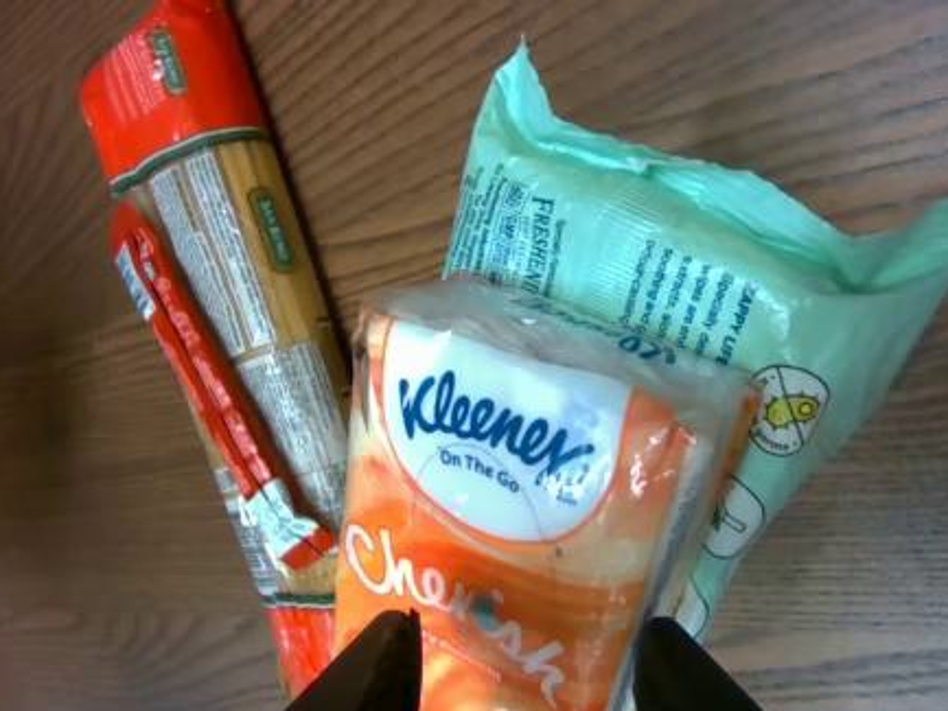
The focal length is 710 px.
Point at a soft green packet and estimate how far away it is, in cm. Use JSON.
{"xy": [653, 237], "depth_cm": 9.9}
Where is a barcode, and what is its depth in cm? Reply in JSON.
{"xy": [123, 259], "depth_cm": 28.2}
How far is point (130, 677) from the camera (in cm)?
43.6
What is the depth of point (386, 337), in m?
0.098
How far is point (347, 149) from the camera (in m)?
0.264
